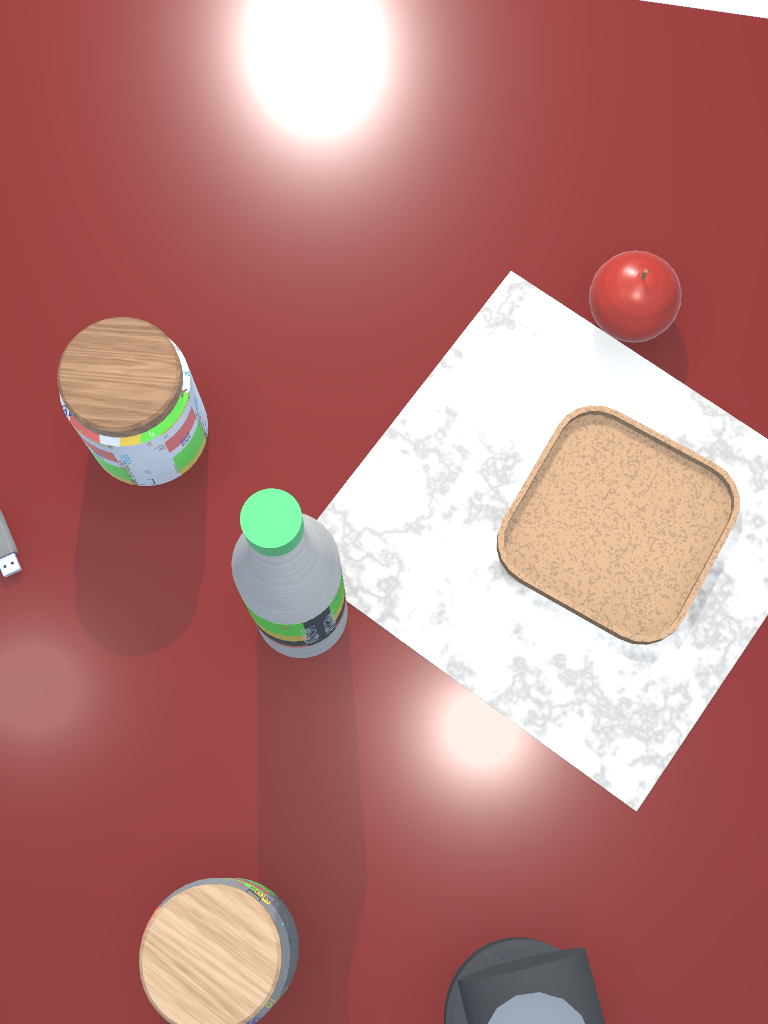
Input: So is the point at (359,211) further from the camera than 140 cm, would you say?
(a) Yes
(b) No
Output: (b) No
Input: please estimate depth for the point at (253,952)
(a) 28.3 cm
(b) 69.4 cm
(c) 44.3 cm
Output: (b) 69.4 cm
Input: Work out how far the point at (649,614) is from the camera's viewpoint.
(a) 84.0 cm
(b) 26.8 cm
(c) 47.5 cm
Output: (a) 84.0 cm
Input: Depth estimate for the jar at (133,401), please.
(a) 77.0 cm
(b) 35.9 cm
(c) 165.3 cm
Output: (a) 77.0 cm
Input: What is the direct line distance between the tray at (618,524) and the bottle at (289,575)?
(a) 27.8 cm
(b) 17.3 cm
Output: (a) 27.8 cm
Input: Which one is farther, camera-wise: the tray at (618,524) or the bottle at (289,575)?
(a) the tray
(b) the bottle
Output: (a) the tray
Input: Depth estimate for the point at (644,381), please.
(a) 48.6 cm
(b) 14.6 cm
(c) 88.8 cm
(d) 26.6 cm
Output: (c) 88.8 cm
Input: Less than 100 cm between the lens and the point at (664,319)?
(a) No
(b) Yes
Output: (b) Yes
